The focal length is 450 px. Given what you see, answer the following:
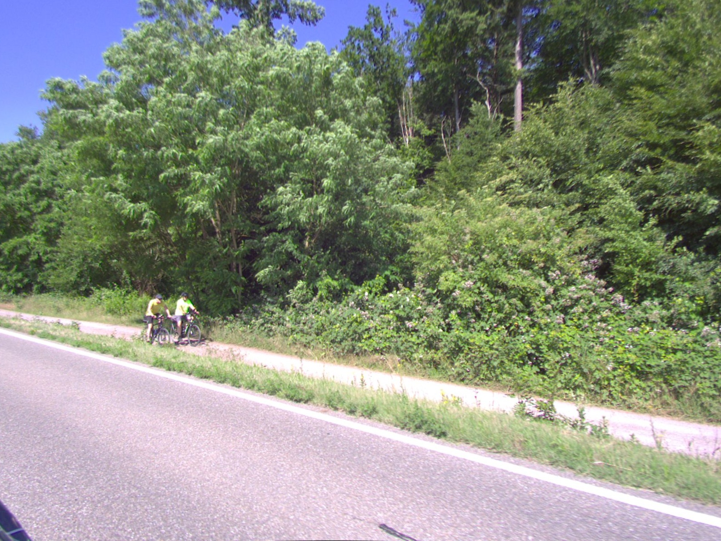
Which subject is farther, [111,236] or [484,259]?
[111,236]

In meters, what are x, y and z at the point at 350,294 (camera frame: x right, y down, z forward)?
(-0.36, 0.85, 16.28)

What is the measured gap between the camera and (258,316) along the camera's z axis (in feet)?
55.0

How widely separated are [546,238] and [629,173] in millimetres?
3318

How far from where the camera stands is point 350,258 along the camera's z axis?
17.1 meters

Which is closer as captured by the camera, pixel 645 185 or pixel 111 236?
pixel 645 185

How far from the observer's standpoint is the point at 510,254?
12.3 metres

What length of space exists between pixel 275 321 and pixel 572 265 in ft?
30.4

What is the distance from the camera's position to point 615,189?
12.5 m

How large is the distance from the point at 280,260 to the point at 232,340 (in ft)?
10.5

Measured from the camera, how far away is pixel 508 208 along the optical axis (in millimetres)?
12661

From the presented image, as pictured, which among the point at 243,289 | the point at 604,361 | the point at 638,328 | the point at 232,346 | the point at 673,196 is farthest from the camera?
the point at 243,289

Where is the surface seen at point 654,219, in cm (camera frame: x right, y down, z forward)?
(810, -137, 1295)

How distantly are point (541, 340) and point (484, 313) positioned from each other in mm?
2081

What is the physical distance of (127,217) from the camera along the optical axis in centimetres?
1531

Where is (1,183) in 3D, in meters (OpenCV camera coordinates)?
(-29.36, -6.94, 35.05)

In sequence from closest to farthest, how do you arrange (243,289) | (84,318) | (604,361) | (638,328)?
(604,361)
(638,328)
(243,289)
(84,318)

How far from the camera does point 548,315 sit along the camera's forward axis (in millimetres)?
11359

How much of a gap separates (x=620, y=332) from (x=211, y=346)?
39.7ft

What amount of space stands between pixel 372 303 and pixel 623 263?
710cm

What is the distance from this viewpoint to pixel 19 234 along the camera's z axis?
33.5 metres

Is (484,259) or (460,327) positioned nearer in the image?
(460,327)

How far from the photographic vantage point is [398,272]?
666 inches
